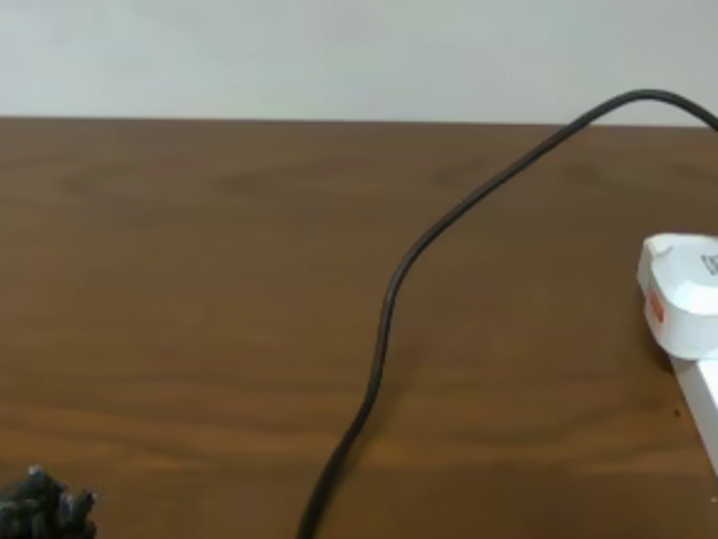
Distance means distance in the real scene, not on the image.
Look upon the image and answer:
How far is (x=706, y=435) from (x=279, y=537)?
0.564 feet

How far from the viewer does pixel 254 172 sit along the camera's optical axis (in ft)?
1.798

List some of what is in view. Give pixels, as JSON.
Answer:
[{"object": "cable", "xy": [381, 344]}]

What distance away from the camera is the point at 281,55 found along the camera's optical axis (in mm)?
597

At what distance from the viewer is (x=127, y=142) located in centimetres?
59.7

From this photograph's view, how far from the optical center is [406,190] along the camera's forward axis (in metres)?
0.520

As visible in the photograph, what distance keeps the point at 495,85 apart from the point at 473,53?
31 mm

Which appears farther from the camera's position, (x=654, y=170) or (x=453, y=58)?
(x=453, y=58)

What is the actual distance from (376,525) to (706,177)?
356 mm

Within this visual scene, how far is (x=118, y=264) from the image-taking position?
18.01 inches

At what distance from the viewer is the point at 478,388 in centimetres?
35.9

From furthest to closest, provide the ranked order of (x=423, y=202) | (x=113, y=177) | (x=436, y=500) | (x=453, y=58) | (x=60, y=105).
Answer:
1. (x=60, y=105)
2. (x=453, y=58)
3. (x=113, y=177)
4. (x=423, y=202)
5. (x=436, y=500)

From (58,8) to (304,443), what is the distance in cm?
40.8

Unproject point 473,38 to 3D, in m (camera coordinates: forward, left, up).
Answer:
(0.580, -0.085, 0.169)

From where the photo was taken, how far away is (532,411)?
0.345 meters

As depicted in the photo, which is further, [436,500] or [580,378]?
[580,378]

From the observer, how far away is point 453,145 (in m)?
0.578

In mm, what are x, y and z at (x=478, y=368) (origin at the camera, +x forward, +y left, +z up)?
(369, -56, -46)
